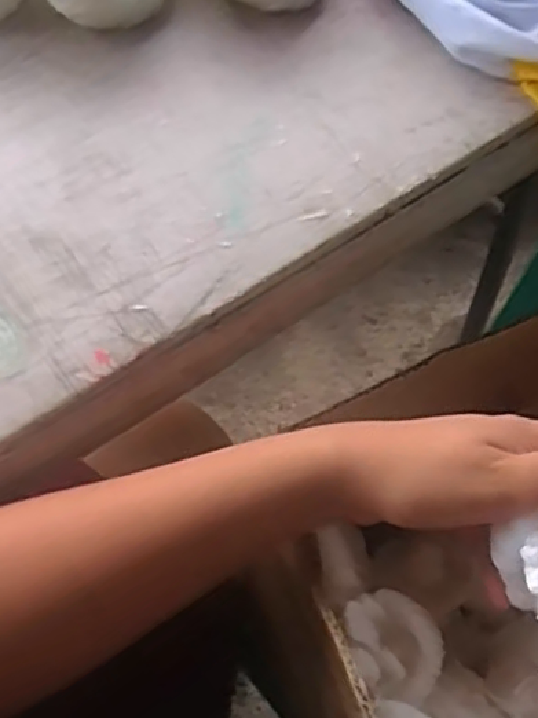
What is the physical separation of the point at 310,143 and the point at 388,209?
53 mm

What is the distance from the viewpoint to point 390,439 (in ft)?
1.063

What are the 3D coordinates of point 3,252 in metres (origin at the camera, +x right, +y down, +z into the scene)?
(-0.120, -0.048, 0.362)

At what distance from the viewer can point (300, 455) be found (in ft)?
1.054

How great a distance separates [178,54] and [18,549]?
0.264 meters

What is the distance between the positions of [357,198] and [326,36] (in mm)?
115

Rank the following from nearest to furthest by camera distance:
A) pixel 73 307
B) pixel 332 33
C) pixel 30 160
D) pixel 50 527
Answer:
pixel 50 527, pixel 73 307, pixel 30 160, pixel 332 33

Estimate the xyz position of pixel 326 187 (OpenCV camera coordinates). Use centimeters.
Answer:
(2.8, -8.2, 37.8)

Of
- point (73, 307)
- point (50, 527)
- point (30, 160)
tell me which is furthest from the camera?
point (30, 160)

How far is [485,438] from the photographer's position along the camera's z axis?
318mm

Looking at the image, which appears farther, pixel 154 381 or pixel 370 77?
pixel 370 77

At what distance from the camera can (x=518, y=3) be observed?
407mm

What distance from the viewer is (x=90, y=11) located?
0.416 metres

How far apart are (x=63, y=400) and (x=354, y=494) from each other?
12.8 cm

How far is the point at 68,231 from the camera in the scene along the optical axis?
1.205 ft

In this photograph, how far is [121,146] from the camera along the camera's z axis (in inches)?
15.40

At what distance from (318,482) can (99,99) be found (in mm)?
229

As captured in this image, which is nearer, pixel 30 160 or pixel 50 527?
pixel 50 527

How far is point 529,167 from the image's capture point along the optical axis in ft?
1.392

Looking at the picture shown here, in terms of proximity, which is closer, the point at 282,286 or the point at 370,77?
the point at 282,286

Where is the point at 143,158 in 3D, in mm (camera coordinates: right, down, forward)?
(-61, -97, 388)

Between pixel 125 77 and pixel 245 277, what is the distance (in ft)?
0.453

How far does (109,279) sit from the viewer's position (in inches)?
14.03
